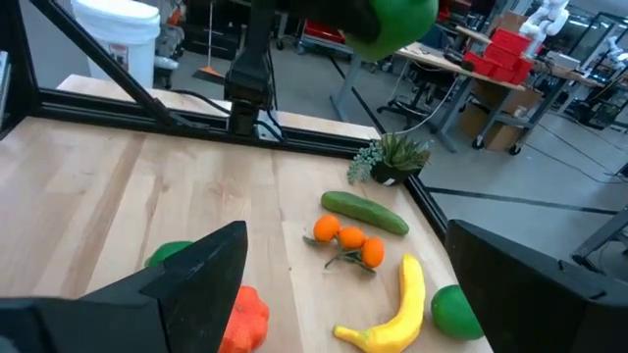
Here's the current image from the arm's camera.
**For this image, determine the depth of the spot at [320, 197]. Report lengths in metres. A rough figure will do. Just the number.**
0.59

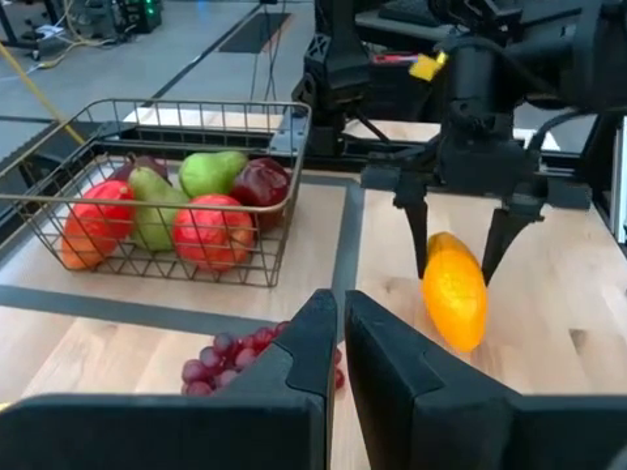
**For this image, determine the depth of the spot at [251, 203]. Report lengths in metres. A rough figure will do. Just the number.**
0.45

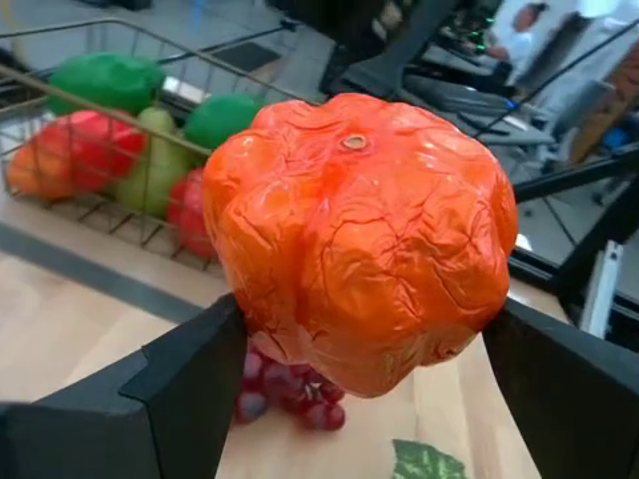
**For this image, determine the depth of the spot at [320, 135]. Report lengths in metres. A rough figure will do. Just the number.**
0.10

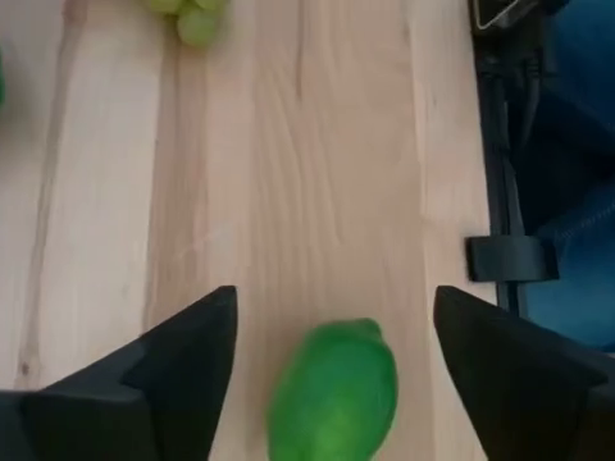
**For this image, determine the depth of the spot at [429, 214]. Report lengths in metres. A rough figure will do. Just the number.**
0.23

